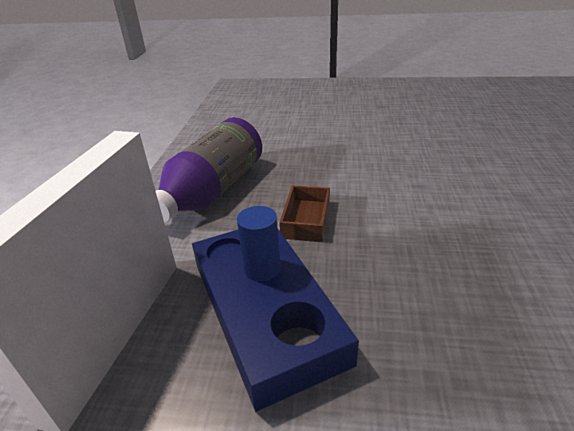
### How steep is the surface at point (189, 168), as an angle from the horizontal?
39 deg.

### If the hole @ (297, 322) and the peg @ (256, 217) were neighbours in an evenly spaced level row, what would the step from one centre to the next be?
63 mm.

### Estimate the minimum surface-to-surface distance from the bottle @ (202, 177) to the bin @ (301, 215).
65 mm.

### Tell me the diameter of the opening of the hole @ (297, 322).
39 mm.

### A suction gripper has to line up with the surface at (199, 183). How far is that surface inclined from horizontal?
68 deg.

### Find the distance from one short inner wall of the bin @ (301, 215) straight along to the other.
64 mm.

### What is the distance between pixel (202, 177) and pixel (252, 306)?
169 mm.

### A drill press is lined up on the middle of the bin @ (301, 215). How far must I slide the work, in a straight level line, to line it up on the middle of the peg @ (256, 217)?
111 mm.

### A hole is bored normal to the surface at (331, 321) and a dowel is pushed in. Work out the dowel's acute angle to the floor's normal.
0 deg.

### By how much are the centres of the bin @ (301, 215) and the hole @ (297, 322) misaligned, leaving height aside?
160 mm.

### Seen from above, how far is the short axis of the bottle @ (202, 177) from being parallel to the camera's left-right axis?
27 deg.

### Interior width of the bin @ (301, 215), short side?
37 mm.

